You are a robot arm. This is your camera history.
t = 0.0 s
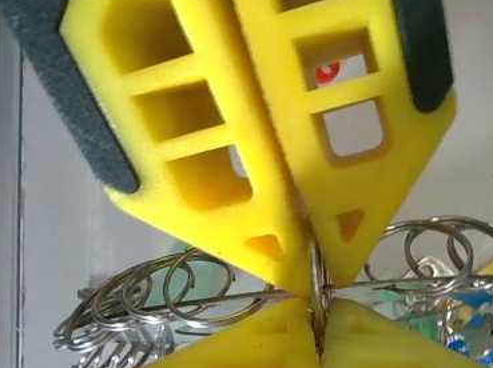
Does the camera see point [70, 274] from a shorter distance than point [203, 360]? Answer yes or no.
no
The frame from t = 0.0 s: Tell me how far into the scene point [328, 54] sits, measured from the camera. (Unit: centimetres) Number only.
7.4
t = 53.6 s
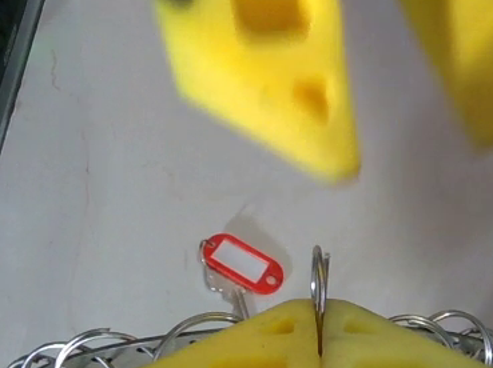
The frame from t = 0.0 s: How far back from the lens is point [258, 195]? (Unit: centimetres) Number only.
8.0
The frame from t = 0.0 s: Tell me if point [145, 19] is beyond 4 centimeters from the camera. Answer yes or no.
yes
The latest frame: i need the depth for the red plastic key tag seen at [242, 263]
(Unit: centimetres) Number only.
29.8
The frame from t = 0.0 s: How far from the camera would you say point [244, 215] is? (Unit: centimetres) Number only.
8.2
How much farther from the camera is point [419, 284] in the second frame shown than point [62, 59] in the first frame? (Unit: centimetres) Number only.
22.3
